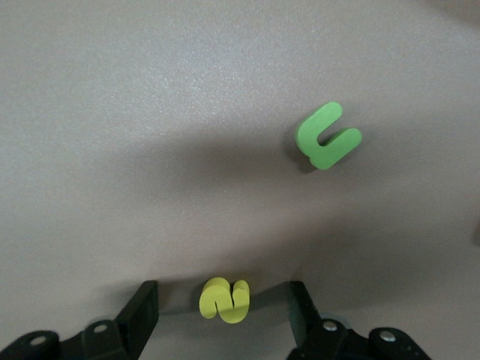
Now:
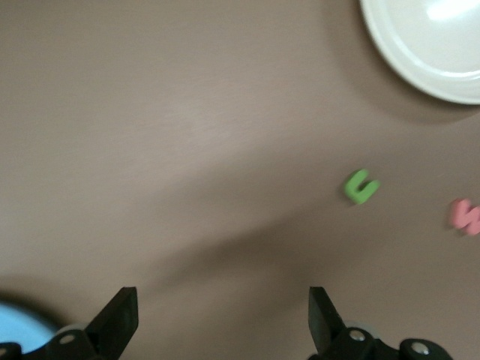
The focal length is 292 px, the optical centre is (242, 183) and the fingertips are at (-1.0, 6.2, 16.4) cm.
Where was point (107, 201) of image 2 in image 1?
out of view
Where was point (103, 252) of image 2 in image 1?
out of view
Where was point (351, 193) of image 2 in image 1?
[309, 147]
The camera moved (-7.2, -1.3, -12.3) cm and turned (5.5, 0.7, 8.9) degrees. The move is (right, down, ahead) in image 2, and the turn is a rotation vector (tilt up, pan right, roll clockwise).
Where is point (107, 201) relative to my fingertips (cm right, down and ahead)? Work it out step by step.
In image 1: out of view, so can't triangulate
Depth ~ 25.2 cm
Right of the camera = (x - centre x) * depth / focal length = (107 - 242) * 25.2 / 292 = -11.7 cm
Down from the camera = (y - centre y) * depth / focal length = (201 - 183) * 25.2 / 292 = 1.6 cm
From the fingertips = (right, down, depth) - fingertips = (-11.7, 1.6, 25.2) - (-1.0, 6.2, 16.4) = (-10.7, -4.6, 8.8) cm
Between the fingers? no
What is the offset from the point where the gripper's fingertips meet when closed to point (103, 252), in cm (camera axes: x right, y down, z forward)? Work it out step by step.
In image 1: out of view, so can't triangulate
Depth ~ 25.6 cm
Right of the camera = (x - centre x) * depth / focal length = (103 - 242) * 25.6 / 292 = -12.2 cm
Down from the camera = (y - centre y) * depth / focal length = (252 - 183) * 25.6 / 292 = 6.0 cm
From the fingertips = (right, down, depth) - fingertips = (-12.2, 6.0, 25.6) - (-1.0, 6.2, 16.4) = (-11.2, -0.2, 9.2) cm
Between the fingers? no
